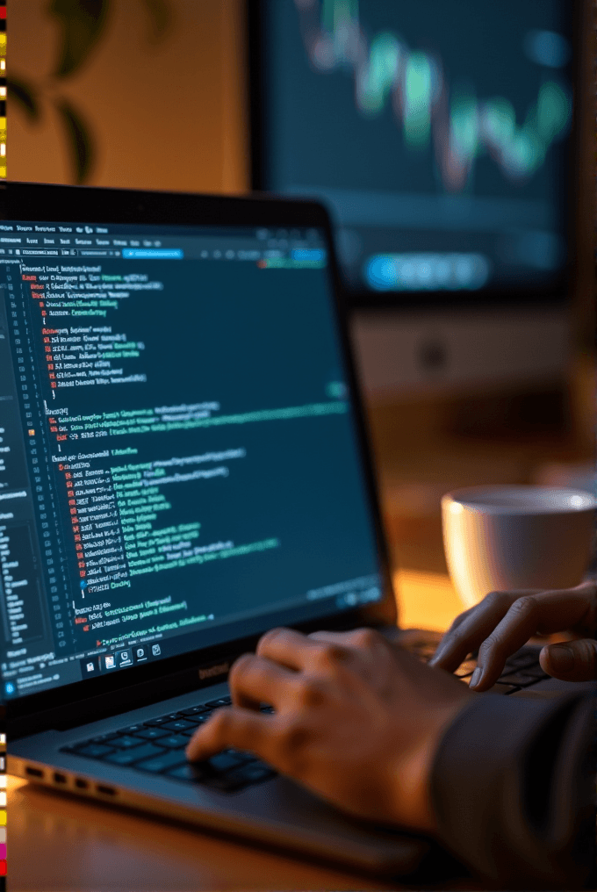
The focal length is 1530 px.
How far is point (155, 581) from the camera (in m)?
0.79
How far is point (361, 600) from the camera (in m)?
0.93
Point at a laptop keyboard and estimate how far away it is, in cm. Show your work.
Position in the image: (245, 766)
Endpoints: (66, 751), (541, 669)
Apparent size = sqrt((541 - 66)**2 + (751 - 669)**2) = 482 px
Actual size ~ 22.2 cm
Depth = focal length * actual size / apparent size = 1530 * 22.2 / 482 = 70.5 cm
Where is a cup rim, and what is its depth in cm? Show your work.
Position in the image: (519, 492)
Endpoints: (442, 498), (595, 501)
Apparent size = sqrt((595 - 442)**2 + (501 - 498)**2) = 153 px
Actual size ~ 9.9 cm
Depth = focal length * actual size / apparent size = 1530 * 9.9 / 153 = 99.0 cm
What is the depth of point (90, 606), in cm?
75.7
